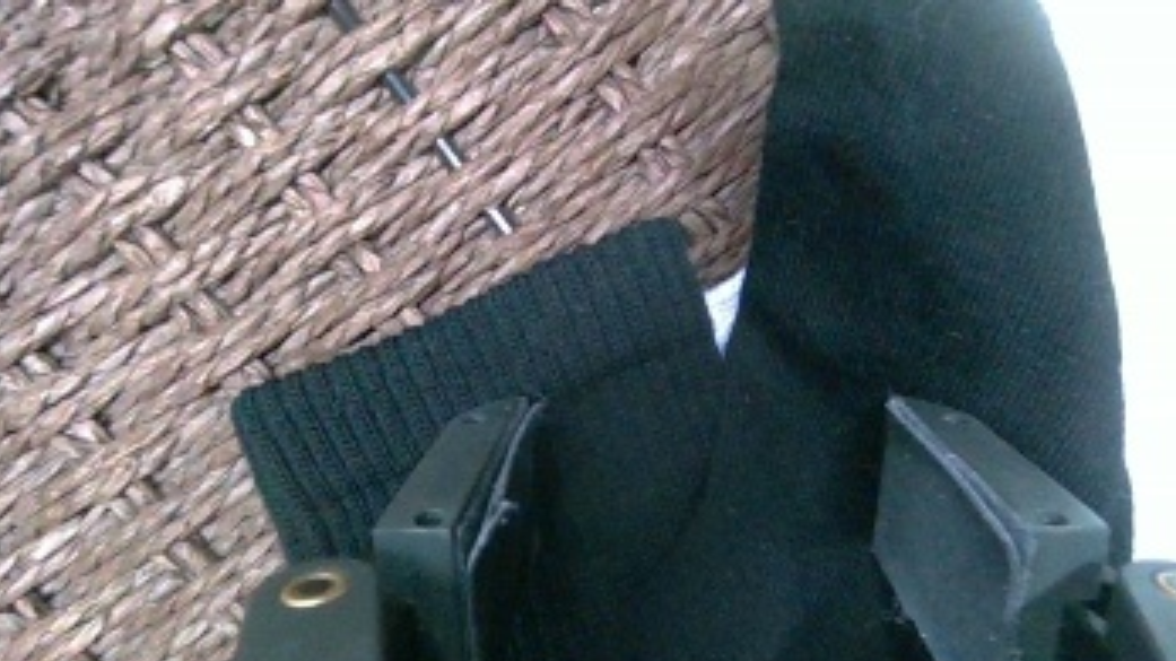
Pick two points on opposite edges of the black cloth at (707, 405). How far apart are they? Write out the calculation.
Physical span ≈ 12.4 cm
Edge pixels: (238, 405), (1120, 405)
Apparent span = 1120 − 238 = 882 px
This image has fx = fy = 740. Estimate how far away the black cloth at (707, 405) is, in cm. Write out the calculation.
Distance = focal length × physical span ÷ apparent span = 740 × 12.4 ÷ 882 = 10.4 cm
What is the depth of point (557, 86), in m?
0.114
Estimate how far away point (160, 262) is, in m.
0.111
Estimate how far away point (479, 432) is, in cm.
8.9
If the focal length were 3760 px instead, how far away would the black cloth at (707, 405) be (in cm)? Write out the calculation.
Distance = focal length × physical span ÷ apparent span = 3760 × 12.4 ÷ 882 = 52.9 cm
